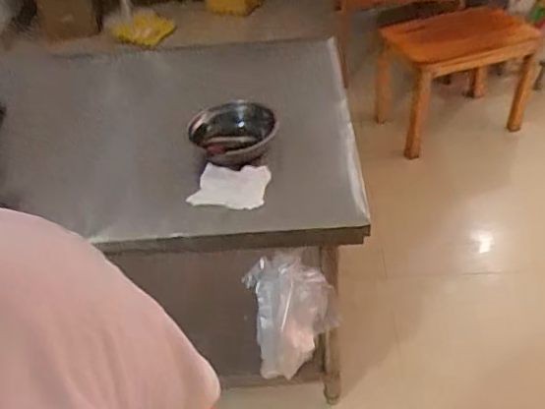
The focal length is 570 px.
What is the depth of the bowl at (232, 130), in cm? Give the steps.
Edge pixels: (188, 136), (276, 119)
Physical size ≈ 20.6 cm
Size in pixels = √((276 − 188)² + (136 − 119)²) = 90 px
Depth = focal length × physical size / size in pixels = 570 × 20.6 / 90 = 130.5 cm
